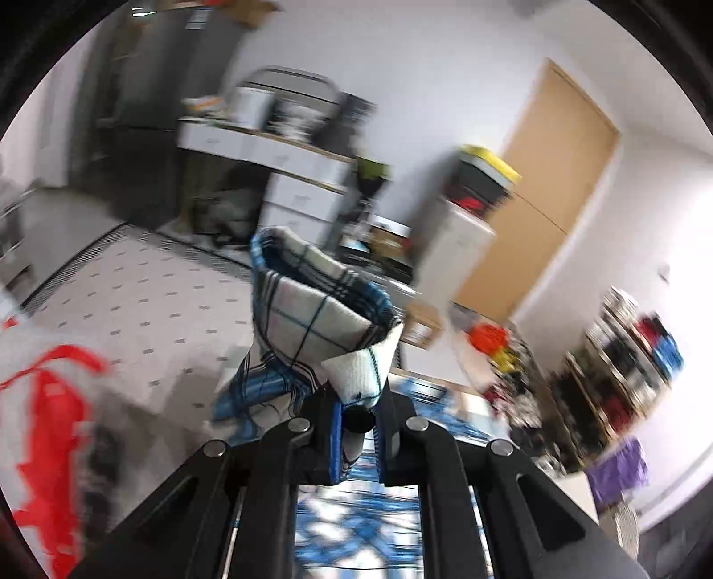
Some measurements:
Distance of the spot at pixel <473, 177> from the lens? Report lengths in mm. I'd estimate 1269 mm.
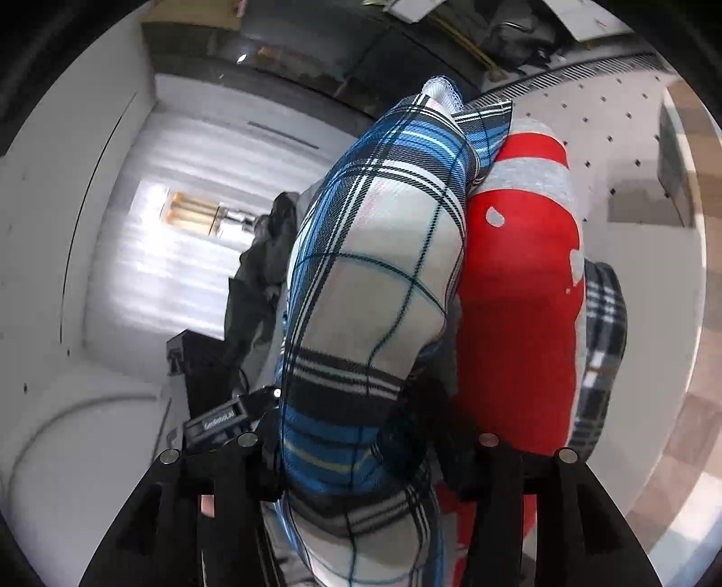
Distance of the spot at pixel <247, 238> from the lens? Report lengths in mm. I'd estimate 2405 mm.
